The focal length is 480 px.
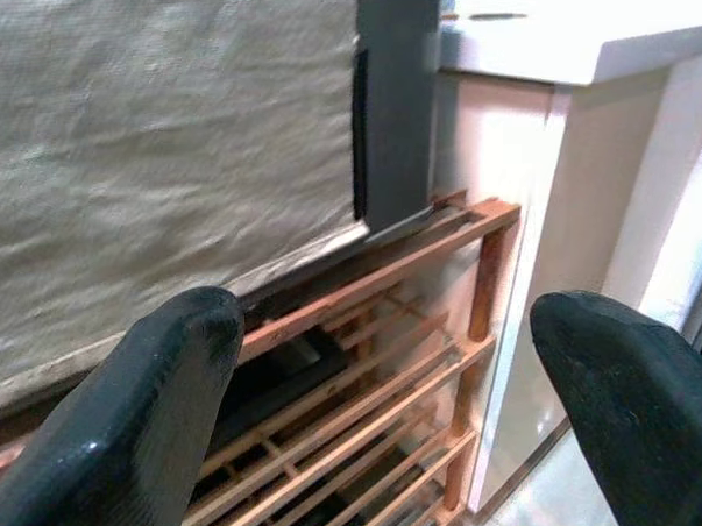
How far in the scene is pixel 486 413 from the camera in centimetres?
68.5

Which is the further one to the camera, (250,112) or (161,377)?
(250,112)

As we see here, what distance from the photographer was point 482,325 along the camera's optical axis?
0.592 metres

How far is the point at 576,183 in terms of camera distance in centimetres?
50.3

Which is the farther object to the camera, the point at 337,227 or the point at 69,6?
the point at 337,227

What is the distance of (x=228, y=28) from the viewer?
23.6 cm

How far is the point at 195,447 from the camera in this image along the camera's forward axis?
7.9 centimetres

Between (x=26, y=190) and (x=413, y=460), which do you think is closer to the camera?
(x=26, y=190)

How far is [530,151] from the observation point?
48.0 centimetres

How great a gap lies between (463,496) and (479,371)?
0.284m

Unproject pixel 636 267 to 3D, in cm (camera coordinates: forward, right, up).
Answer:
(80.5, 48.7, -0.7)

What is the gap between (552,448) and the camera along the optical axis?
2.845 feet

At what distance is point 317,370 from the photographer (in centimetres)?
52.4

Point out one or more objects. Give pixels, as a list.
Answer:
- wooden rack [360,367]

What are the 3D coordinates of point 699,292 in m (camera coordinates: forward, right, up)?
(0.892, 0.660, -0.056)

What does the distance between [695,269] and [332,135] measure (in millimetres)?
873

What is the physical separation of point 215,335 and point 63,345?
210 mm

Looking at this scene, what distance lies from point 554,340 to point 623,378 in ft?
0.061
